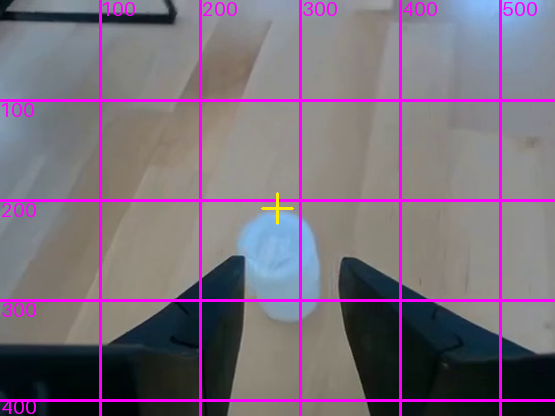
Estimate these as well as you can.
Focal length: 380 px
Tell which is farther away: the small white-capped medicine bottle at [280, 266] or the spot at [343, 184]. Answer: spot at [343, 184]
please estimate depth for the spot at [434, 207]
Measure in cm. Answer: 21.1
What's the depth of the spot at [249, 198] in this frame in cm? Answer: 22.8
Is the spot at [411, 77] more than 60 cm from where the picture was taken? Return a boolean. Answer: false
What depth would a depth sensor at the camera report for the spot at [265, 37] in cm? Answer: 30.1
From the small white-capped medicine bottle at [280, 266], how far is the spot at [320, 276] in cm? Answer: 6.0
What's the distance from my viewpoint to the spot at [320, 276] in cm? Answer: 19.9
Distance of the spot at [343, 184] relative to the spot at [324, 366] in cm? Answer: 10.3
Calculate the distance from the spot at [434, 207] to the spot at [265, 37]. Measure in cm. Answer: 19.0
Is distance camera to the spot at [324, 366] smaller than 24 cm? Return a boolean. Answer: true
